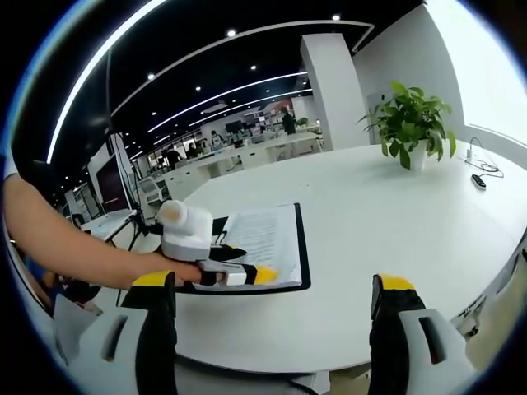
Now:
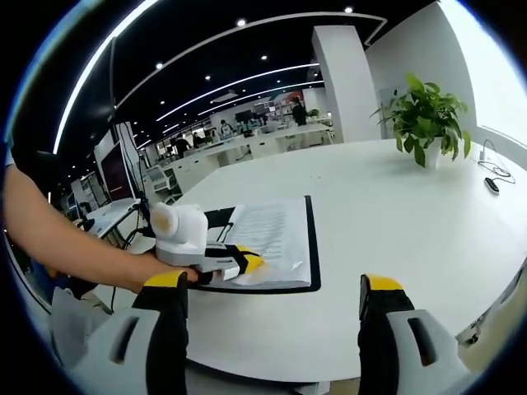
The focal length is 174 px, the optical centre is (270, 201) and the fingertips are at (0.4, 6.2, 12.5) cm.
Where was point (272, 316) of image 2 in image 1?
[267, 314]
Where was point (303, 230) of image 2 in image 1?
[293, 235]
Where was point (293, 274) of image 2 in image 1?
[284, 275]
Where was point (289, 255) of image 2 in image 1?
[280, 258]
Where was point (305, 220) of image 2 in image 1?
[294, 226]
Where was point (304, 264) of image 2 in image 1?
[294, 265]
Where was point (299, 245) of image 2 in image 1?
[289, 248]
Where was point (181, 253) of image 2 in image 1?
[188, 247]
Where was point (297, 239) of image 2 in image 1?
[288, 243]
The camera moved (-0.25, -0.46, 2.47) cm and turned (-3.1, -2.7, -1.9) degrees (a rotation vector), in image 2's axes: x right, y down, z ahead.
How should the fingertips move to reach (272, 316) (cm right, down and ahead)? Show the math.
In image 1: (267, 314)
Lens distortion: noticeable, but triangulation still works here
Corrected for the turn = (267, 314) rotated by (3.1, 2.7, 1.9) degrees = (272, 301)
Disparity in y = 301 − 316 = -15 px
Pixels from centre = 301 − 201 = 100 px
Depth = (focal length × move down − pixels from centre × move ahead) ÷ disparity = (174 × (-0.46) − 100 × 2.47) ÷ (-15) = (-80.04 − 247) ÷ (-15) = -327.04 ÷ (-15) = 21.8 cm
Right of the camera ≈ 0.4 cm
Down from the camera ≈ 17.2 cm
Offset = (right, down, depth) − fingertips = (0.4, 17.2, 21.8) − (0.4, 6.2, 12.5) = (0.0, 11.0, 9.3) cm
Is that point where the fingertips would close? no
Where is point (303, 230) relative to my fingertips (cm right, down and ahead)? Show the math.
In image 1: (293, 235)
Lens distortion: small
Corrected for the turn = (293, 235) rotated by (3.1, 2.7, 1.9) degrees = (300, 226)
Disparity in y = 226 − 230 = -4 px, too small to triangulate
Estimated depth ≈ 35.0 cm
Right of the camera ≈ 6.8 cm
Down from the camera ≈ 6.1 cm
Offset = (right, down, depth) − fingertips = (6.8, 6.1, 35.0) − (0.4, 6.2, 12.5) = (6.4, -0.1, 22.5) cm
Is that point where the fingertips would close? no
